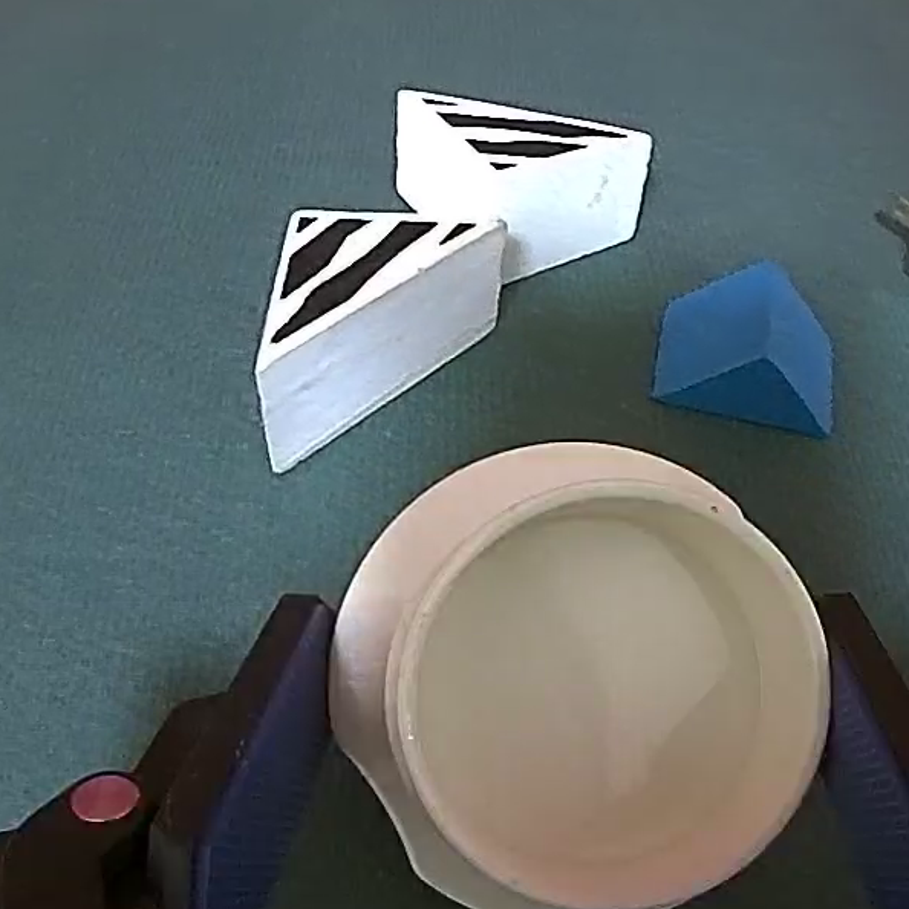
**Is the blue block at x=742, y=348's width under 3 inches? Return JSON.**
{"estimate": true}

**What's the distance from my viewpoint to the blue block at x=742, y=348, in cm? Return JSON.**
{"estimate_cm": 18}

